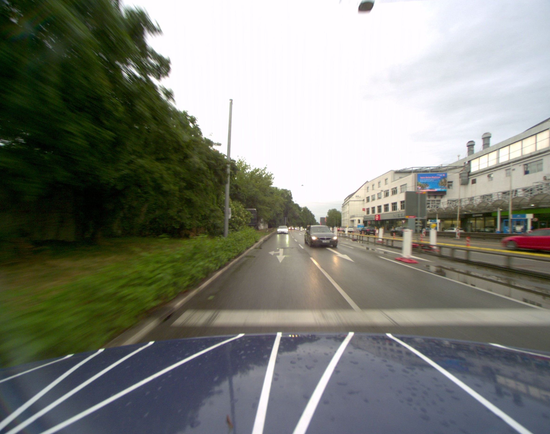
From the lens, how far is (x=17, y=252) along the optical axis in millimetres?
6184

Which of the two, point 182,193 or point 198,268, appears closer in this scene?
point 198,268

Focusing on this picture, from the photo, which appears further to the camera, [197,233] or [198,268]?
[197,233]

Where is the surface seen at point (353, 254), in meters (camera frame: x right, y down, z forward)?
(4.24, 2.02, 11.23)

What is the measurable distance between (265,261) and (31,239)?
1011 centimetres

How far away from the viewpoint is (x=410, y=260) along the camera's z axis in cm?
931

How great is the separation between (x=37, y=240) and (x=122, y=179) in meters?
5.80

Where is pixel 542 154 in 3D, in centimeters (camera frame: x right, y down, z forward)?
(3891, -912, 3049)

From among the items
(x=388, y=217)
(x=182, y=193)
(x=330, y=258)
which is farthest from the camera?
(x=388, y=217)

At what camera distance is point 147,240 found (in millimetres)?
13584

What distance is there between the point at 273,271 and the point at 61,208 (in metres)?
10.3

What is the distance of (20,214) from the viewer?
9173 mm

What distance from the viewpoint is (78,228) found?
10438 mm

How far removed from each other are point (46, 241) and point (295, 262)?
11170 millimetres

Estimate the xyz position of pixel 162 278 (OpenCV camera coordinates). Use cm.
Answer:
(-204, 112, 386)

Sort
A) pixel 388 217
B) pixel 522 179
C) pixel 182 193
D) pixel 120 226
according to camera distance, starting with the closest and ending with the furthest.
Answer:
pixel 182 193, pixel 120 226, pixel 522 179, pixel 388 217

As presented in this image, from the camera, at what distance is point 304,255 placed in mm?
11243

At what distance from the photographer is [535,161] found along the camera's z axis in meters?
31.7

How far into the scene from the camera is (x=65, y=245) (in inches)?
392

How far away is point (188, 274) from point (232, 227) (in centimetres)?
1616

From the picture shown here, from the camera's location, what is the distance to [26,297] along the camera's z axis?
13.9 feet

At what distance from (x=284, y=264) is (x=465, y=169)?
55209mm
